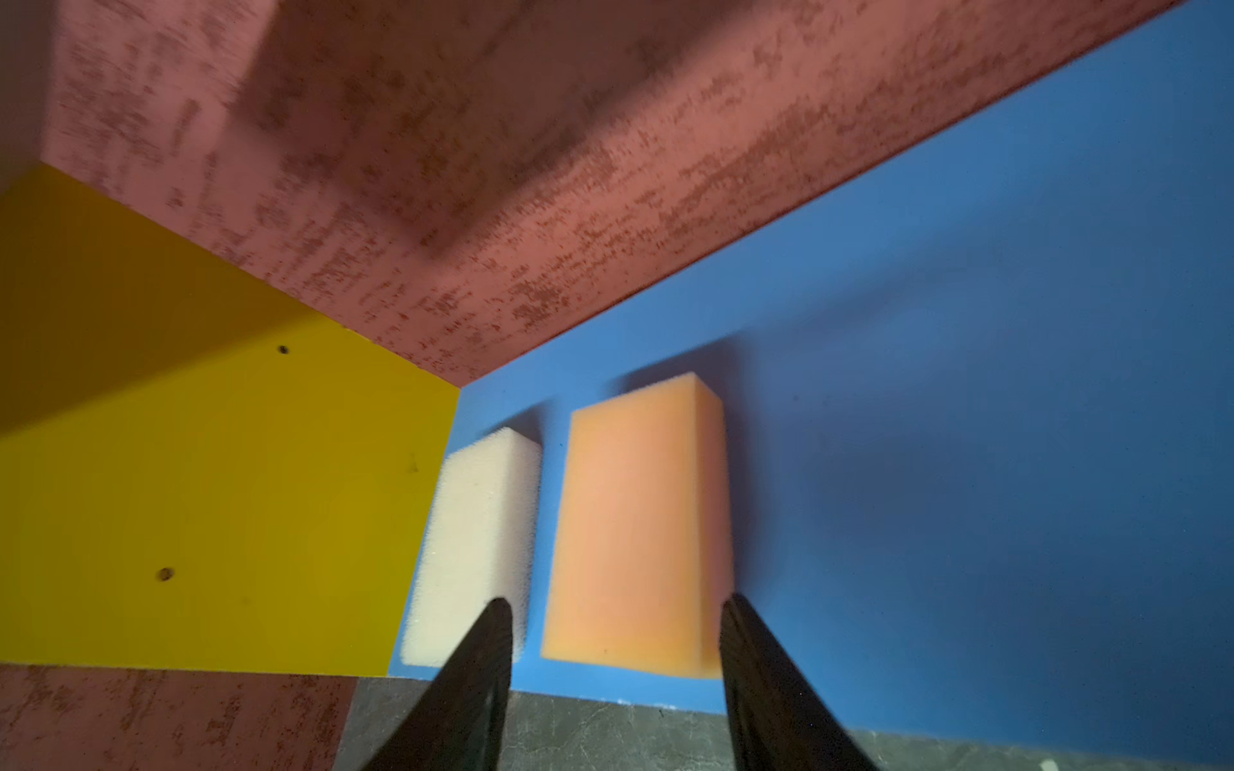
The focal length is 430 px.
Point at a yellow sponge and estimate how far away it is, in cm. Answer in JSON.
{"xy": [640, 587], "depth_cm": 15.3}
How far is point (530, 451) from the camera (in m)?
0.258
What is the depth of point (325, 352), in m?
0.303
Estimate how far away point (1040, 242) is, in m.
0.144
